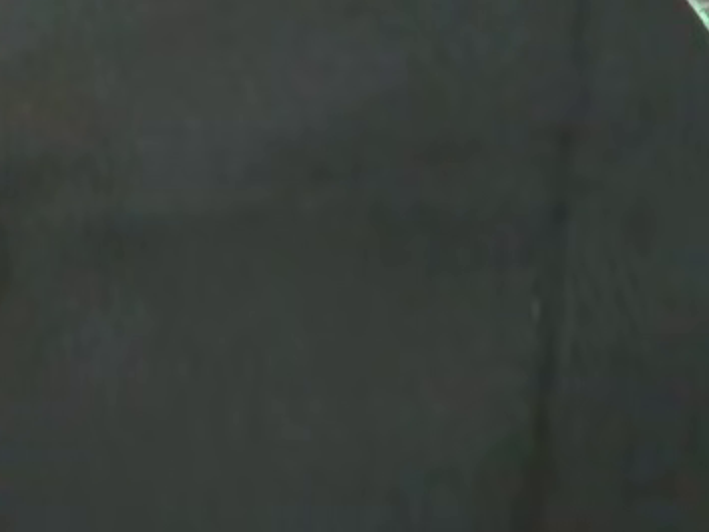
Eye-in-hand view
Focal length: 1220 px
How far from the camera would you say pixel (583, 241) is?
266 millimeters
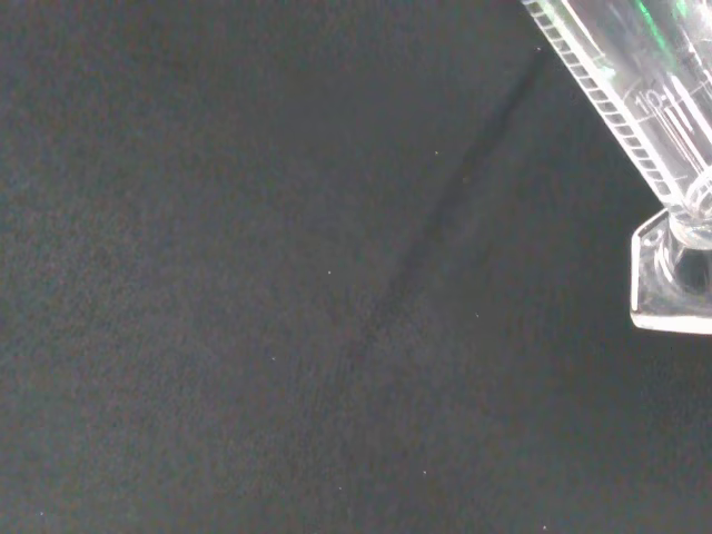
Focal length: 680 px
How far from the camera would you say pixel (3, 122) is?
243 millimeters
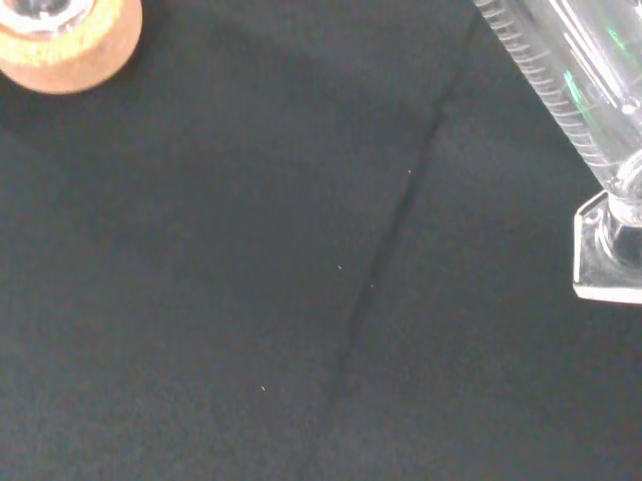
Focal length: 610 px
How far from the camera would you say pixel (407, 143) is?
312 millimeters
